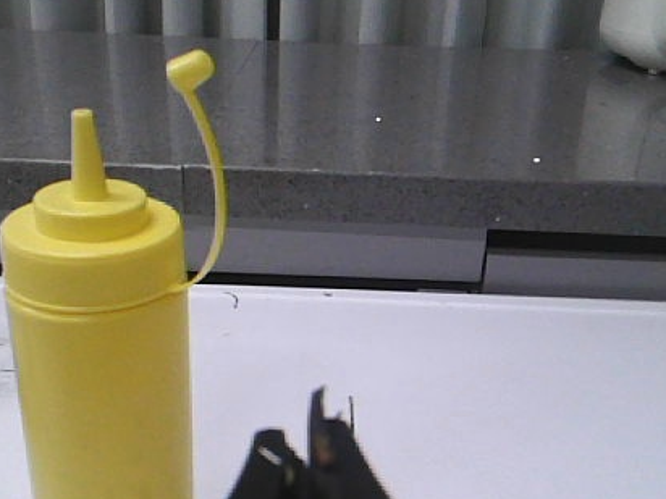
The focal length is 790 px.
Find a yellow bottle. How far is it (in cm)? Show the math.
Location: (94, 264)
Opposite edges: (18, 379), (188, 357)
Size in pixels = √((188 - 18)² + (379 - 357)²) = 171 px
Actual size ≈ 5.8 cm
Depth = focal length · actual size / size in pixels = 790 · 5.8 / 171 = 26.8 cm
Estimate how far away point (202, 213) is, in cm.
58.2
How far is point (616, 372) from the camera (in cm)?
50.7
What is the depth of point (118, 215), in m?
0.261
